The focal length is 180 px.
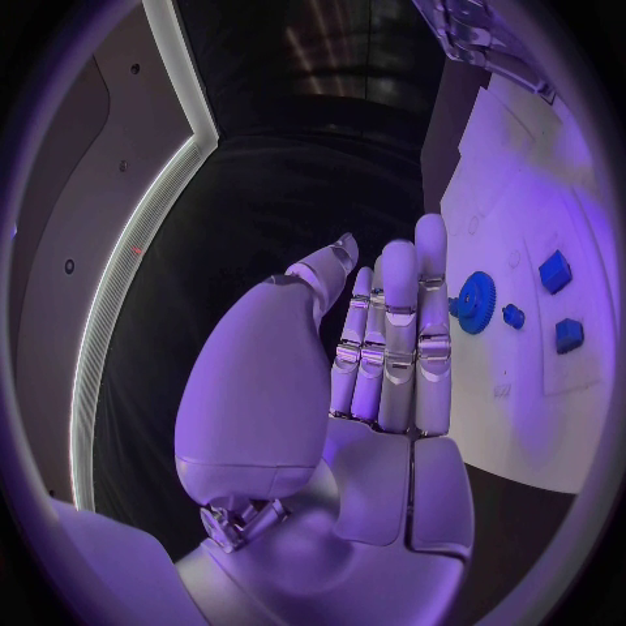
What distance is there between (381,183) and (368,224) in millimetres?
268

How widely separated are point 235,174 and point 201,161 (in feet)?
1.693

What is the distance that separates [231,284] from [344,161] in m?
0.838

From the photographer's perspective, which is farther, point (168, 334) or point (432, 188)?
point (168, 334)

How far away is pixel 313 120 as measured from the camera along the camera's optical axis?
91.1 cm

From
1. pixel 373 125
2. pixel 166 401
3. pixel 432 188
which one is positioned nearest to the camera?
pixel 432 188

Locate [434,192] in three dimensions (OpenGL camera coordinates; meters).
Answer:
(0.320, 0.257, -0.364)

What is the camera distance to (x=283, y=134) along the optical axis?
102.5cm

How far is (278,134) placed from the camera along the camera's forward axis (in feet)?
3.400

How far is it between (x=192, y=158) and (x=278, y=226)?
3.566ft

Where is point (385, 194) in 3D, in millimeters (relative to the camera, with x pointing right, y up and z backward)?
(364, 487, -792)

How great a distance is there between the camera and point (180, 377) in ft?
2.170

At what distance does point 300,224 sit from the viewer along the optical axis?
78.7 centimetres

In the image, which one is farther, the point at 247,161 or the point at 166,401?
the point at 247,161

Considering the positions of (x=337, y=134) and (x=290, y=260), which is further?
(x=337, y=134)

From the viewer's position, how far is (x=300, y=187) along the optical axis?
2.801ft

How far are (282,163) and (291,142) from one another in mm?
203

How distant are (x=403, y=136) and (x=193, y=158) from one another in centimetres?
155.6

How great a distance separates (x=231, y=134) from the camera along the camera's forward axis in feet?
3.752

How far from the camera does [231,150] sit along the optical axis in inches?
42.20

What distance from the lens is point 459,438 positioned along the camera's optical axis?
134 mm

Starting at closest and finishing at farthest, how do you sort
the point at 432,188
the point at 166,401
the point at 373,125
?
the point at 432,188 < the point at 166,401 < the point at 373,125

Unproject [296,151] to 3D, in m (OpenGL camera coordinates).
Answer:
(-0.118, 0.824, -0.946)
